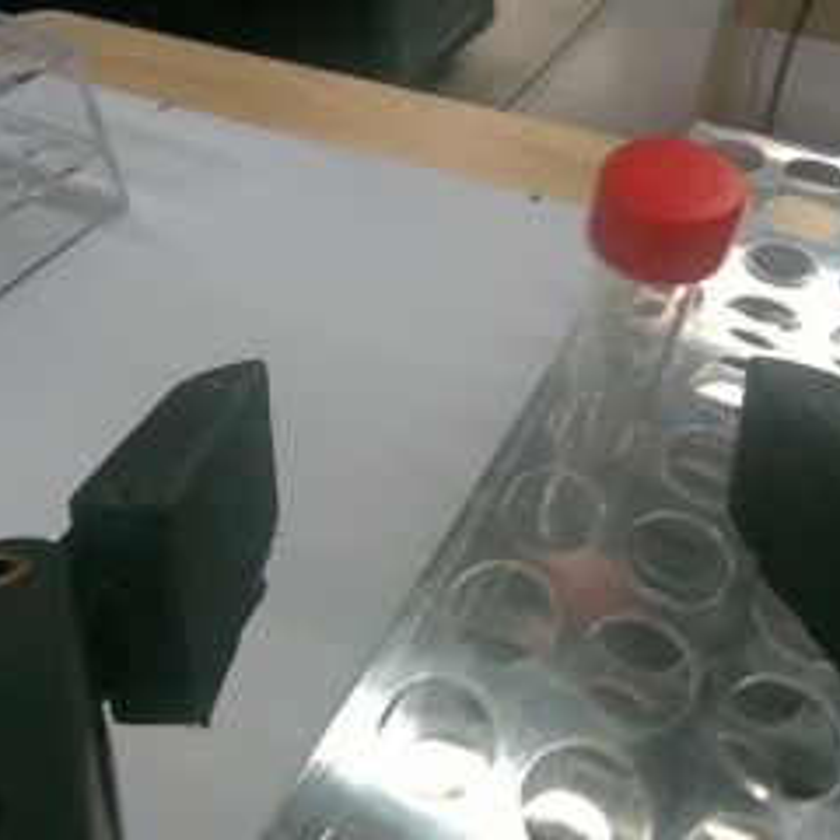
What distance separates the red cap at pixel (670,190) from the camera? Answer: 0.105 metres
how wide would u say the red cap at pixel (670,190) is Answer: 0.020 metres
